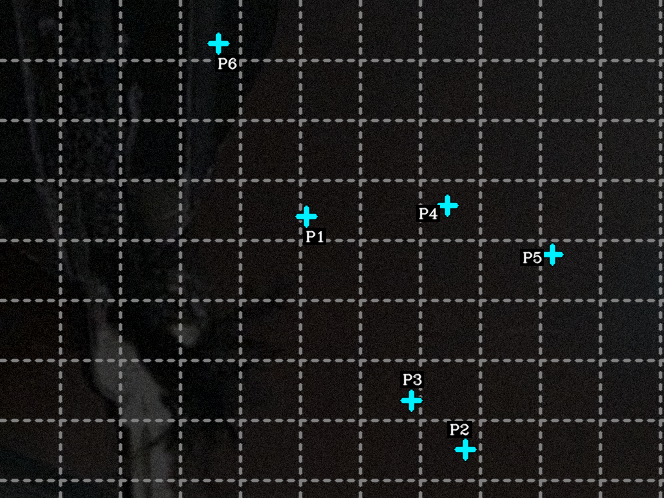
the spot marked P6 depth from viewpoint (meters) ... 0.076
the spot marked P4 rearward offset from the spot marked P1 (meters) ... 0.034
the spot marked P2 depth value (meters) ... 0.178
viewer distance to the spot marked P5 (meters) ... 0.216
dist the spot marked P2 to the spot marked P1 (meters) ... 0.058
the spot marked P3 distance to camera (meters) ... 0.168
